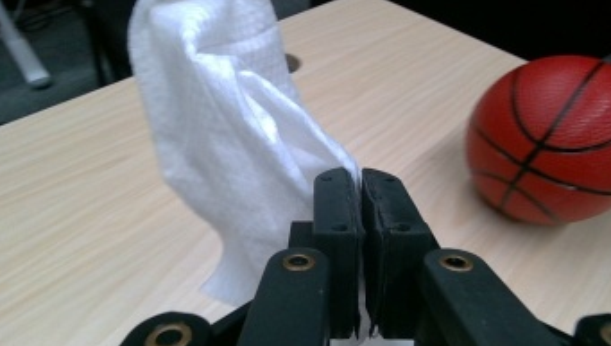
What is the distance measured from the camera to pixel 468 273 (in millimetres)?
62

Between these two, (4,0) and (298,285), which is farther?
(4,0)

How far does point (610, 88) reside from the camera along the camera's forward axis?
235 mm

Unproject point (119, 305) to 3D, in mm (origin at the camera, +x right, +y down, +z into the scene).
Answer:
(-122, 87, 257)

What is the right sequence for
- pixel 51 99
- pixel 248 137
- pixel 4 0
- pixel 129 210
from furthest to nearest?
1. pixel 4 0
2. pixel 51 99
3. pixel 129 210
4. pixel 248 137

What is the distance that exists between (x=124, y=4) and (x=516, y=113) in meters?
1.055

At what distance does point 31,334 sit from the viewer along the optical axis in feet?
0.801

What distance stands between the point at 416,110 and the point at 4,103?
5.203 ft

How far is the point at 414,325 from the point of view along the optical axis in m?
0.078

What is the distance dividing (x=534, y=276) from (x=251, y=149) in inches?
10.41

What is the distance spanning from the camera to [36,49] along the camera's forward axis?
1.704 meters

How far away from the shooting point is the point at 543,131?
0.802 feet

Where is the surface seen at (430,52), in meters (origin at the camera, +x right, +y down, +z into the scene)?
(0.163, -0.155, 0.499)

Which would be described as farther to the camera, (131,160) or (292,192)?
(131,160)

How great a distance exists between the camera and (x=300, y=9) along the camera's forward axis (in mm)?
2040

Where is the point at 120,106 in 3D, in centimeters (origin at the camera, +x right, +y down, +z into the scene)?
(-18.7, -6.7, 40.4)

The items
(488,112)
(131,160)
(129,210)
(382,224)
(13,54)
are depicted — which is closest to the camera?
(382,224)

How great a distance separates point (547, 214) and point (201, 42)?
0.870ft

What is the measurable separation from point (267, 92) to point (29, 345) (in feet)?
0.802

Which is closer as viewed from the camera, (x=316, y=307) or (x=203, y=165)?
(x=316, y=307)

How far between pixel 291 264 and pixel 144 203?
0.919 ft

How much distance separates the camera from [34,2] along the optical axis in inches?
74.60

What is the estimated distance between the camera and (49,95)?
4.848ft
